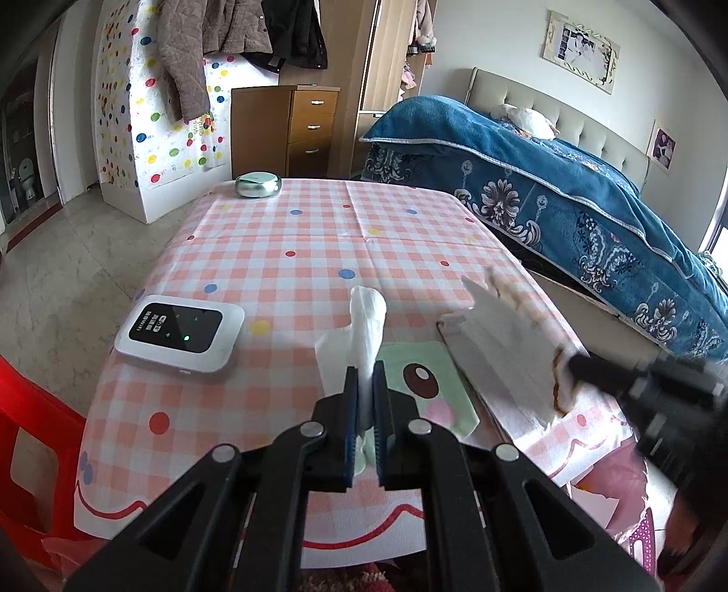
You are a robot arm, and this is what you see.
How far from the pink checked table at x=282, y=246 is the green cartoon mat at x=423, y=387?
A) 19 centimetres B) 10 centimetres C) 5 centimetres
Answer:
A
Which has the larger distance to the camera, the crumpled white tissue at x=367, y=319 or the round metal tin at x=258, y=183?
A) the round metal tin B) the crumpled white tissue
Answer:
A
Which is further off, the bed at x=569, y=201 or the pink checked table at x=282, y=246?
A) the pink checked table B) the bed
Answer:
B
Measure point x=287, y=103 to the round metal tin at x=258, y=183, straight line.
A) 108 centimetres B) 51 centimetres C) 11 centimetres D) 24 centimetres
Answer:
A
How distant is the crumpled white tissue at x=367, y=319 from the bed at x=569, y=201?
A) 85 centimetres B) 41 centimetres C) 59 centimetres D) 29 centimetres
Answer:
C
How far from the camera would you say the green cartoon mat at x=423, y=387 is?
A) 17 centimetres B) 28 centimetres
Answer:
A
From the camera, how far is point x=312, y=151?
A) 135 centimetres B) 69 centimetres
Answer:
A
